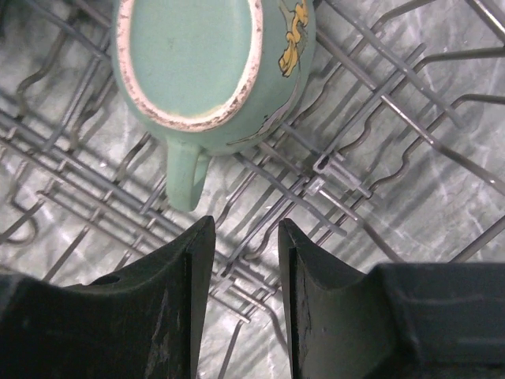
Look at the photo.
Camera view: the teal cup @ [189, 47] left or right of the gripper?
left
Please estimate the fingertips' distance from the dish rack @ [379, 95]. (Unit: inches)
3.7 inches
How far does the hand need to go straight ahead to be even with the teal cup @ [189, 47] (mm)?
6 millimetres
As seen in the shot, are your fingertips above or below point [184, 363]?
above
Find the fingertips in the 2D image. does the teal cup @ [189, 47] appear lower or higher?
higher
